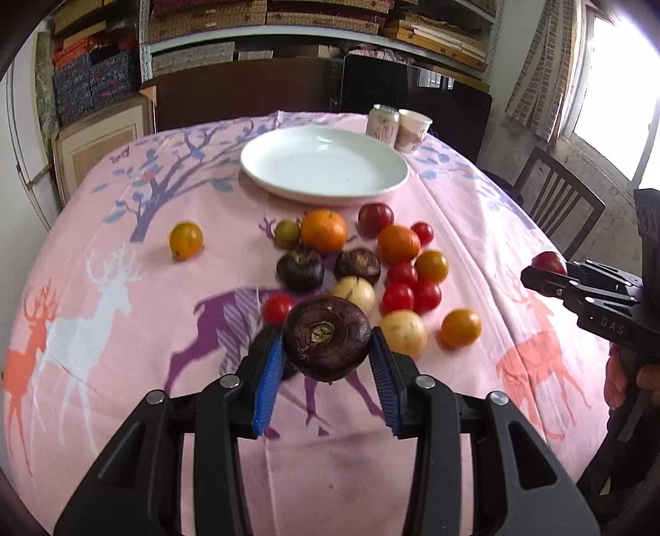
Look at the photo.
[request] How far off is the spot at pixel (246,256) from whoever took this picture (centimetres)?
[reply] 24.9 centimetres
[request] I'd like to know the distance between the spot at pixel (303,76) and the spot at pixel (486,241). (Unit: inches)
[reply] 42.6 inches
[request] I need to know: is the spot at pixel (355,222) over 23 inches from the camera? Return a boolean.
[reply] false
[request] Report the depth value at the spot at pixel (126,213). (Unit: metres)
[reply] 0.274 metres
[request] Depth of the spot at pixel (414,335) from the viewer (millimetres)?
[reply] 178 millimetres
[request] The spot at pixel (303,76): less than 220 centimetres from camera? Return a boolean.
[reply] true
